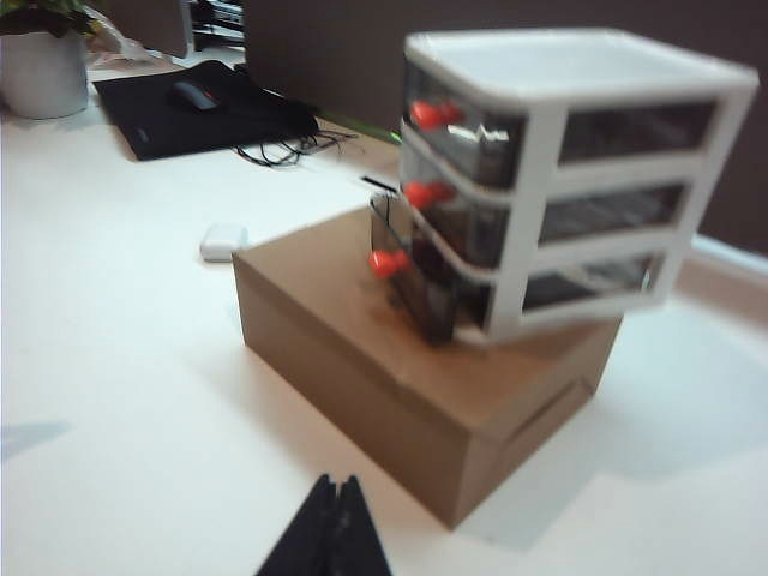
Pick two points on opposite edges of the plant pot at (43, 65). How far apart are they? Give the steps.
Physical span ≈ 14.0 cm
Edge pixels: (40, 31), (47, 117)
Apparent span = sqrt((47 - 40)^2 + (117 - 31)^2) = 86 px
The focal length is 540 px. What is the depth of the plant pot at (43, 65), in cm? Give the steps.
Depth = focal length * physical span / apparent span = 540 * 14.0 / 86 = 87.9 cm
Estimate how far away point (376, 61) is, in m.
0.823
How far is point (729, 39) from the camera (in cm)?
51.9
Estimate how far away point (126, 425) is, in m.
0.390
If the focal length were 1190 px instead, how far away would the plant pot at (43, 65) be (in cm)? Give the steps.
Depth = focal length * physical span / apparent span = 1190 * 14.0 / 86 = 193.7 cm
